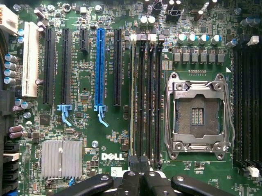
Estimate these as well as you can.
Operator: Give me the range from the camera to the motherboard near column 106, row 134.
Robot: About 7.6 in.
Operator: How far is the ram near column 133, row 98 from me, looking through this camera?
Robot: About 7.5 in.
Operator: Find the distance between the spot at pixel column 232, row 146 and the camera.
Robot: About 7.4 in.
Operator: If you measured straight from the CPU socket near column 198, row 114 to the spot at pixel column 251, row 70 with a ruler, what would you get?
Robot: About 3.3 in.
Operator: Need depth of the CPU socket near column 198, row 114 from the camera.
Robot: About 7.5 in.
